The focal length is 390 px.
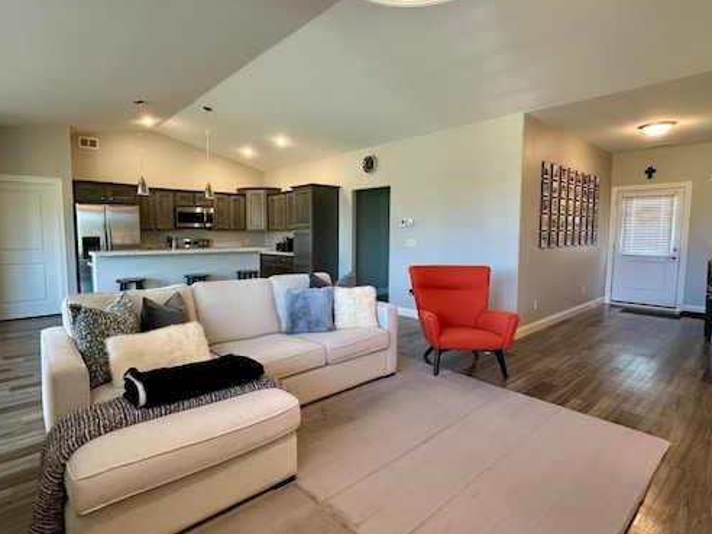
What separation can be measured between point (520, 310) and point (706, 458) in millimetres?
2497

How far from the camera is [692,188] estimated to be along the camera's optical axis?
6086mm

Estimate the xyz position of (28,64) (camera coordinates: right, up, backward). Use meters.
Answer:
(-2.86, 1.76, -3.19)

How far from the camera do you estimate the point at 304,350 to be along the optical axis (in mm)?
2717

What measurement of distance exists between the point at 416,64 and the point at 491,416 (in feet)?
10.6

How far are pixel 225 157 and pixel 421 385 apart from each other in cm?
665

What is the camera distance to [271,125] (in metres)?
6.03

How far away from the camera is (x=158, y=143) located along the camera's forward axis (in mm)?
7161

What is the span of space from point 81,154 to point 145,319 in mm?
5730

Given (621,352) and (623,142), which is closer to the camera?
(621,352)

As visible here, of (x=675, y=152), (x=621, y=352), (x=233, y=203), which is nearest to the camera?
(x=621, y=352)

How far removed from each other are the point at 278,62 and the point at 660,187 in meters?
6.05

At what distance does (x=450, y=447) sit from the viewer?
234 centimetres

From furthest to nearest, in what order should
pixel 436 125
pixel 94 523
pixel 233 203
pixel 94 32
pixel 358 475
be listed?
pixel 233 203 > pixel 436 125 > pixel 94 32 > pixel 358 475 > pixel 94 523

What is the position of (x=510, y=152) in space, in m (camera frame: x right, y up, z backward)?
(1.77, 1.33, -4.62)

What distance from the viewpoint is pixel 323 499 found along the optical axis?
6.12 feet

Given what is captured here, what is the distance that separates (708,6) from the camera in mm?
2745

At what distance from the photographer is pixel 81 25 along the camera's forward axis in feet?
8.92

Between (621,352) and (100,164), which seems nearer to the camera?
(621,352)

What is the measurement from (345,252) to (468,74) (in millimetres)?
3679

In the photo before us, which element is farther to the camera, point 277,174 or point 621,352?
point 277,174

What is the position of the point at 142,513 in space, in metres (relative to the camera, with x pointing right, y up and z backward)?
(-0.84, -0.96, -1.48)

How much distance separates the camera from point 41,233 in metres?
5.34
